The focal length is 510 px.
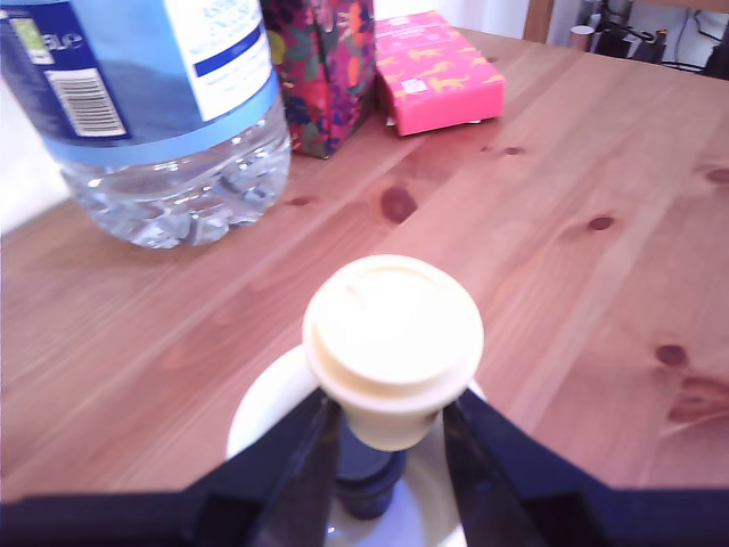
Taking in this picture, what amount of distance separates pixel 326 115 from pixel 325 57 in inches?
1.63

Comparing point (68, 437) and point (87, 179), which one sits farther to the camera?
point (87, 179)

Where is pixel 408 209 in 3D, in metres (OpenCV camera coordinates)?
(0.029, -0.049, 0.363)

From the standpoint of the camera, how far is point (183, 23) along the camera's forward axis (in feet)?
0.830

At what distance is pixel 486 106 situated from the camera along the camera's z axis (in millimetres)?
425

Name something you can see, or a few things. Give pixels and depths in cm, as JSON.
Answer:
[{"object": "black capsule", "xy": [367, 484], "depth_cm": 18.2}, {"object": "cream-yellow capsule", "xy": [393, 343], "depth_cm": 10.3}]

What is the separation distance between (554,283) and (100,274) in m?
0.287

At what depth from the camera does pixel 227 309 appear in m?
0.308

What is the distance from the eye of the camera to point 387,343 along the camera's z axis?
103mm

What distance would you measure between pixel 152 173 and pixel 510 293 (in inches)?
8.58

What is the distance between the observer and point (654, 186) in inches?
14.21

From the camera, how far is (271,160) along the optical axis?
0.340 meters

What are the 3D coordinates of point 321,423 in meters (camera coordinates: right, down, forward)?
(-0.009, 0.029, 0.102)

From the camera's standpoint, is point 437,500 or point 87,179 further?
point 87,179

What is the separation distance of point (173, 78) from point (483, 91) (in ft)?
0.816

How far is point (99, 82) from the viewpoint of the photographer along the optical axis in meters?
0.254

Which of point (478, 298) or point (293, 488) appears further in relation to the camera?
point (478, 298)

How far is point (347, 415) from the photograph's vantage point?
11.4cm
